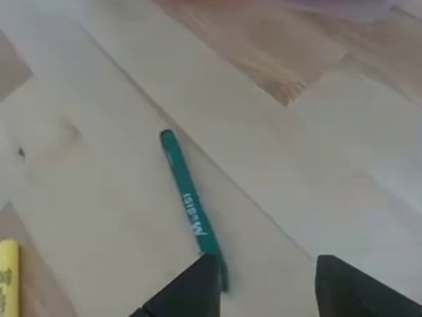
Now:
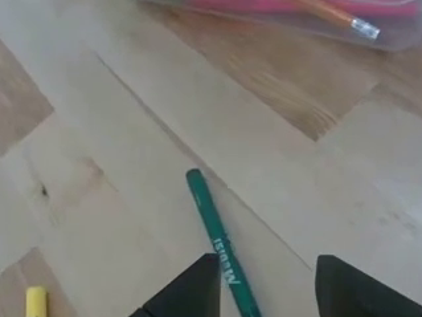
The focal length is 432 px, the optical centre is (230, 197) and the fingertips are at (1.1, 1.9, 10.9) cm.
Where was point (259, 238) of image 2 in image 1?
[226, 192]
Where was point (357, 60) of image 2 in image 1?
[329, 31]
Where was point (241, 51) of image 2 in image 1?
[218, 20]
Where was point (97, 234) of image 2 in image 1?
[71, 191]
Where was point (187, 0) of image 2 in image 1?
out of view
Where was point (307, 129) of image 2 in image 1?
[279, 95]
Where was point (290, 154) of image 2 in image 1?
[261, 118]
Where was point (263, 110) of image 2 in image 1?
[238, 78]
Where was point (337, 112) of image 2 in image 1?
[308, 79]
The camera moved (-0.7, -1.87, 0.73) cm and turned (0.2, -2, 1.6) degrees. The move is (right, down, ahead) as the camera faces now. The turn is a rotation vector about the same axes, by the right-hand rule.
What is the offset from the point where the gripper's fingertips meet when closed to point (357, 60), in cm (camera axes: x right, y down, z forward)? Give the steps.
In image 1: (329, 31)
Lens distortion: small
With the camera's turn undone = (329, 31) rotated by (-0.2, 2, -1.6) degrees = (340, 28)
Disparity in y = 28 − 60 = -32 px
Pixels from centre = 28 − 197 = -169 px
Depth = (focal length × move down − pixels from centre × move ahead) ÷ disparity = (432 × (-1.87) − (-169) × 0.73) ÷ (-32) = (-807.84 − (-123.37)) ÷ (-32) = -684.47 ÷ (-32) = 21.4 cm
Right of the camera = (x − centre x) × depth ÷ focal length = (357 − 230) × 21.4 ÷ 432 = 6.3 cm
Down from the camera = (y − centre y) × depth ÷ focal length = (60 − 197) × 21.4 ÷ 432 = -6.8 cm
Offset = (right, down, depth) − fingertips = (6.3, -6.8, 21.4) − (1.1, 1.9, 10.9) = (5.2, -8.7, 10.5) cm
Between the fingers? no
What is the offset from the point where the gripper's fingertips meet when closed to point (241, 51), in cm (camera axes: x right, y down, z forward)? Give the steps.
In image 1: (218, 20)
Lens distortion: small
With the camera's turn undone = (218, 20) rotated by (-0.2, 2, -1.6) degrees = (228, 22)
Disparity in y = 22 − 51 = -29 px
Pixels from centre = 22 − 197 = -175 px
Depth = (focal length × move down − pixels from centre × move ahead) ÷ disparity = (432 × (-1.87) − (-175) × 0.73) ÷ (-29) = (-807.84 − (-127.75)) ÷ (-29) = -680.09 ÷ (-29) = 23.5 cm
Right of the camera = (x − centre x) × depth ÷ focal length = (241 − 230) × 23.5 ÷ 432 = 0.6 cm
Down from the camera = (y − centre y) × depth ÷ focal length = (51 − 197) × 23.5 ÷ 432 = -7.9 cm
Offset = (right, down, depth) − fingertips = (0.6, -7.9, 23.5) − (1.1, 1.9, 10.9) = (-0.5, -9.8, 12.6) cm
Between the fingers? no
